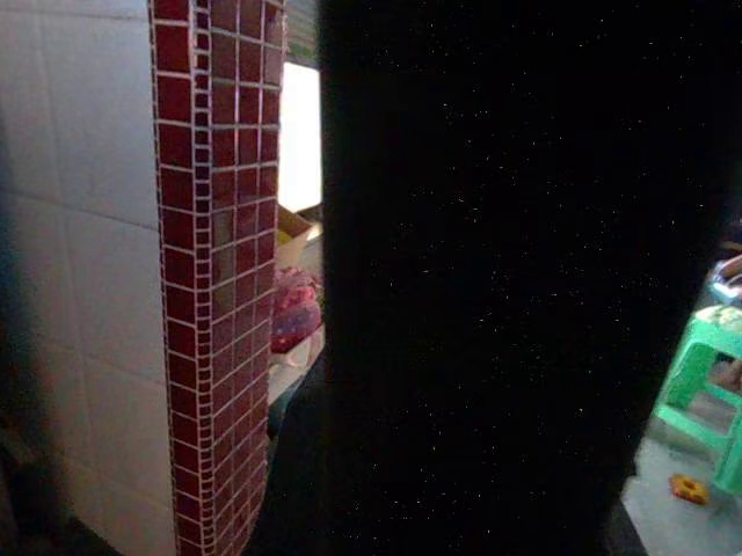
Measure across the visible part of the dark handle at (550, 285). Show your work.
Actual span ~ 4.2 cm
Edges: (325, 254), (693, 305)
Apparent span = sqrt((693 - 325)**2 + (305 - 254)**2) = 372 px
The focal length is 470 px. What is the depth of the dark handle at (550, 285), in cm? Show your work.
Distance = focal length * actual span / apparent span = 470 * 4.2 / 372 = 5.3 cm
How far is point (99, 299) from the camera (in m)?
0.663
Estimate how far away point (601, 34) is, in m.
0.047
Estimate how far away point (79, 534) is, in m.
0.876
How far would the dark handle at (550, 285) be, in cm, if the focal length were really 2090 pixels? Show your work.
Distance = focal length * actual span / apparent span = 2090 * 4.2 / 372 = 23.6 cm
